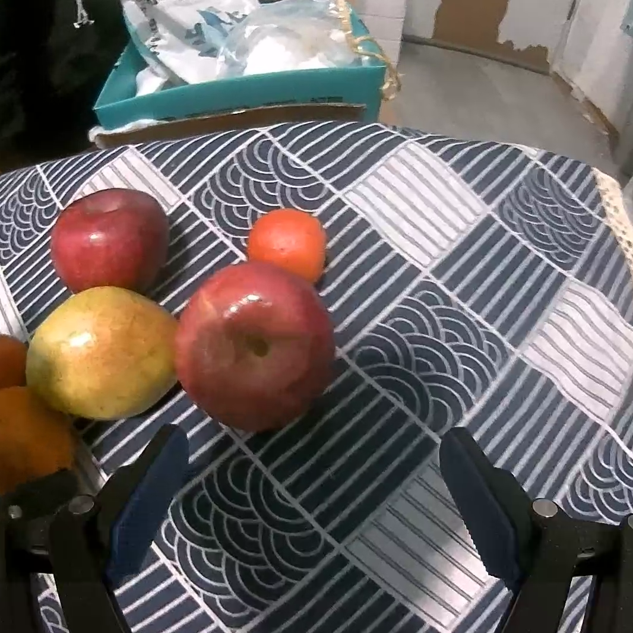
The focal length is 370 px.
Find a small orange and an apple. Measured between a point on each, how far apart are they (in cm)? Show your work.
Small orange: pixel (287, 239), depth ≈ 17.7 cm
Apple: pixel (255, 332), depth ≈ 14.0 cm
Difference across the image ≈ 4.8 cm
Depth difference = 17.7 - 14.0 = 3.7 cm
Total distance = √(difference across the image² + depth difference²) = √(4.8² + 3.7²) = 6.1 cm
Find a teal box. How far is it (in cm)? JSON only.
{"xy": [350, 83], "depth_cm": 34.6}
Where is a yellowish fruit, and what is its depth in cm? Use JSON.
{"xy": [99, 359], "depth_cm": 13.5}
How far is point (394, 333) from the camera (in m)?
0.201
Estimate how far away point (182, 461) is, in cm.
10.7
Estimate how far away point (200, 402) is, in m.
0.148
